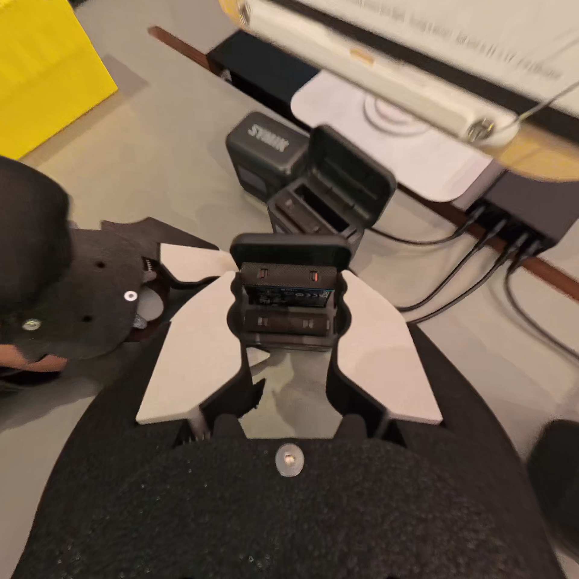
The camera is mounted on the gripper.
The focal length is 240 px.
For this image, determine the depth of the point at (180, 358).
7.6cm.

Give me the depth of the point at (351, 503).
4.4cm.

I'm trying to tell which is farther from the camera, the point at (435, 172) or the point at (520, 391).
The point at (435, 172).

I want to know how far the point at (199, 39) is from the camera.
35.1cm.

in the picture how much farther away the point at (100, 324) is than the point at (388, 405)
6.8cm.

I'd like to know the distance between the point at (388, 405) and the point at (351, 503).
2.6cm.

Find the distance between the point at (435, 172) and the point at (100, 324).
31.2cm.

